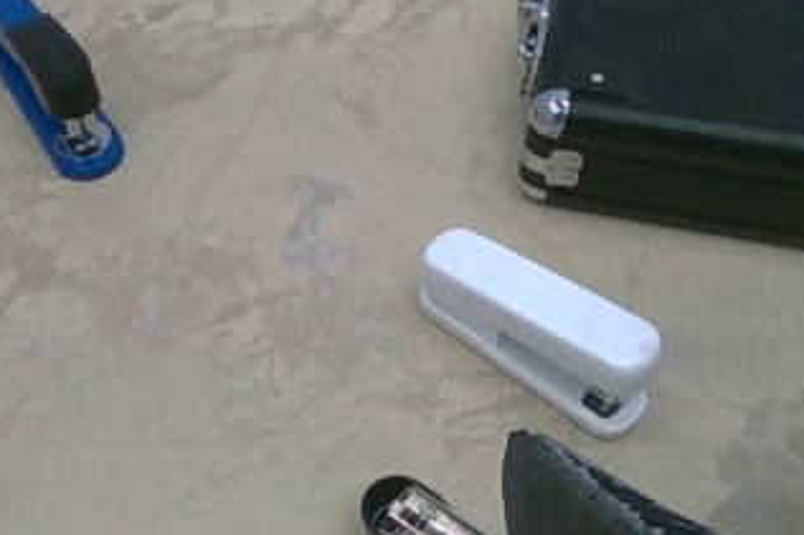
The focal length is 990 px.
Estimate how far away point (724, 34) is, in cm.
44.5
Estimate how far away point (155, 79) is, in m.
0.543
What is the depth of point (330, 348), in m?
0.433
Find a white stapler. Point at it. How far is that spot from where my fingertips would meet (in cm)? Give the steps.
Where the fingertips would meet: at (214, 448), depth ≈ 14.8 cm
White stapler: at (544, 328), depth ≈ 38.0 cm
Forward = object depth - fingertip depth = 38.0 - 14.8 = 23.2 cm
Right of the fingertips ≈ 11.4 cm
Down from the fingertips ≈ -0.8 cm
Total distance = √(forward² + right² + down²) = √(23.2² + 11.4² + (-0.8)²) = 25.9 cm
